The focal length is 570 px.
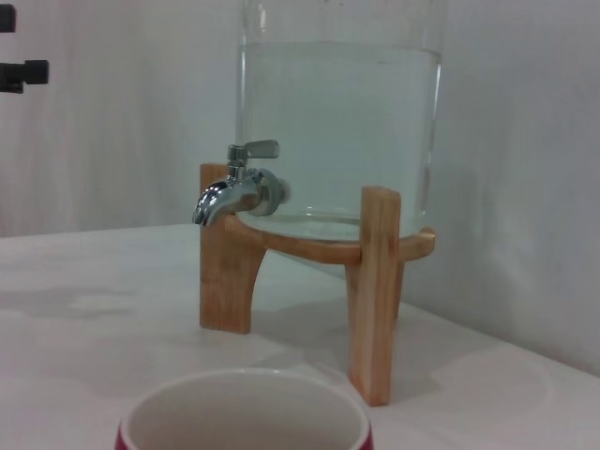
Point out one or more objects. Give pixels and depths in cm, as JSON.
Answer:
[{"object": "chrome faucet", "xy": [233, 187], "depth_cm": 38.0}, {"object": "wooden stand", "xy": [374, 281], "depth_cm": 36.5}]

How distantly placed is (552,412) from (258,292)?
1.023 feet

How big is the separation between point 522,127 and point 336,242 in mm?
210

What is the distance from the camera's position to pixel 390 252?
35.7 centimetres

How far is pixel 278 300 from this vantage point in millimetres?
586

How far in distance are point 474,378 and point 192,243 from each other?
1.583 ft

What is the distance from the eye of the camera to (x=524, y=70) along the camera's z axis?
476 mm

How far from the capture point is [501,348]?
0.496m

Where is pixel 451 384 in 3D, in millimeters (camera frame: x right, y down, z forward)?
(107, 116, 423)

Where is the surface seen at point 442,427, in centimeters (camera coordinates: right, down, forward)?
(8.6, 12.7, 36.5)

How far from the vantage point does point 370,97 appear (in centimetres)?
37.4

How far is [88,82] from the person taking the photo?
1.236 m

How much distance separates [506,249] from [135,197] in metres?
0.799

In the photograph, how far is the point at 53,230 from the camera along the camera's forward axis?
153.2 centimetres

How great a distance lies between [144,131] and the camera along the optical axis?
1.052 meters

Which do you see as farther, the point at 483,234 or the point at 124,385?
the point at 483,234

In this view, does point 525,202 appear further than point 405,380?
Yes

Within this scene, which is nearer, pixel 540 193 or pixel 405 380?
pixel 405 380
